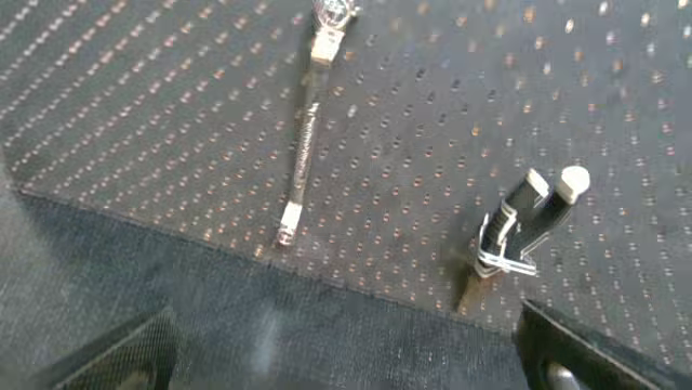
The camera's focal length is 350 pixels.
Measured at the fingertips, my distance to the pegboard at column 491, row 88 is 21 cm.
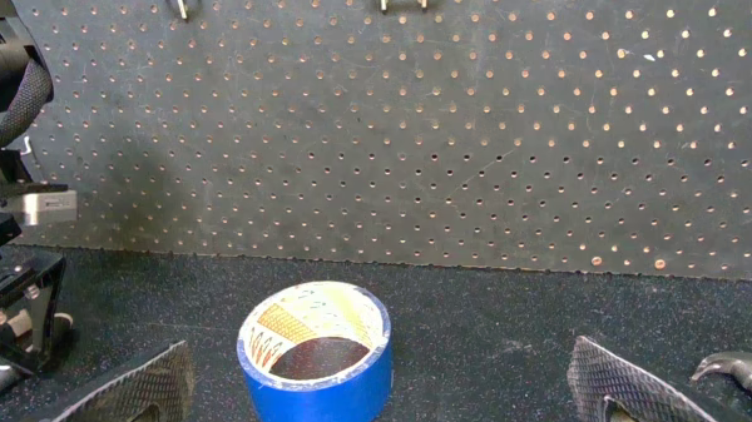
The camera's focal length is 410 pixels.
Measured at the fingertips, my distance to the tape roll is 22 cm.
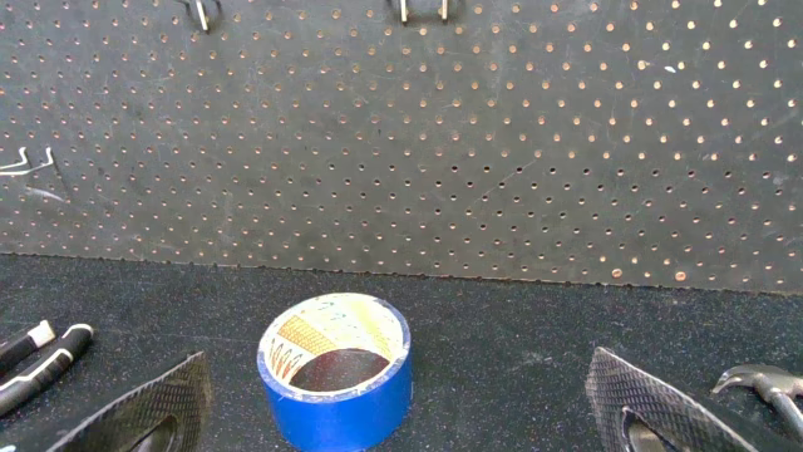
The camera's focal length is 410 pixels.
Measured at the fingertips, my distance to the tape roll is 22 cm.
